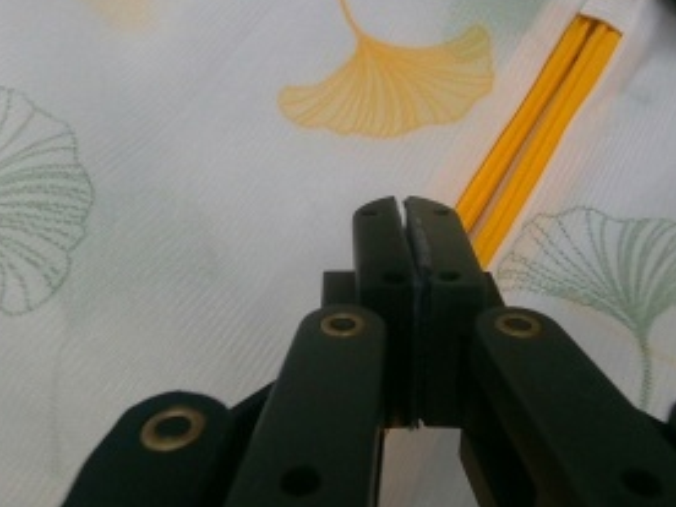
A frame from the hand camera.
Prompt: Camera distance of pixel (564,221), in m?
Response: 0.117 m

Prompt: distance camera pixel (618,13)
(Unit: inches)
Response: 5.4 in

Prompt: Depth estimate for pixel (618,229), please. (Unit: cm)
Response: 11.6 cm

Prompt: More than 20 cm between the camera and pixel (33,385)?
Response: no

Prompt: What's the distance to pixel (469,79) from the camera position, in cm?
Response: 13.3 cm

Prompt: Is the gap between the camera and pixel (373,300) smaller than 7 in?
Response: yes

